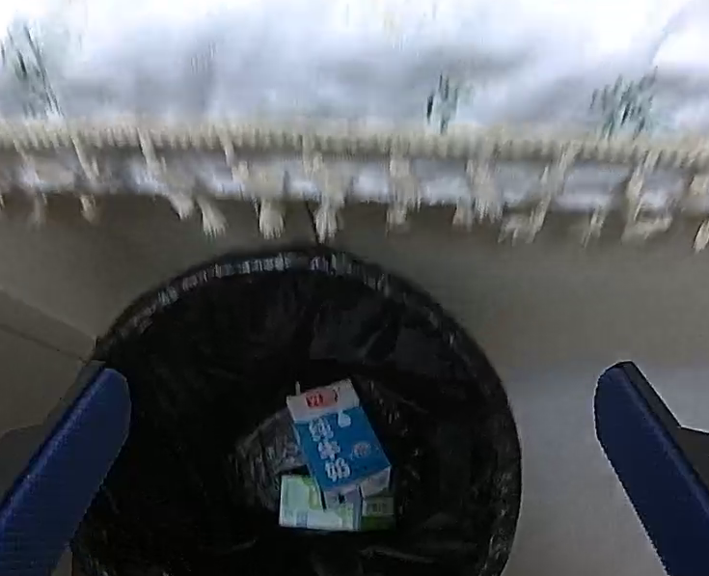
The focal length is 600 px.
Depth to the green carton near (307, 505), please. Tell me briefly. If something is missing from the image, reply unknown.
Roughly 20.4 in from the viewpoint.
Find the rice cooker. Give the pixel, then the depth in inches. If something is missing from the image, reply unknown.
unknown
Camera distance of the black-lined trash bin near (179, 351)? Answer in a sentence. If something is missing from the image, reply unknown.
It's 16.3 in away.
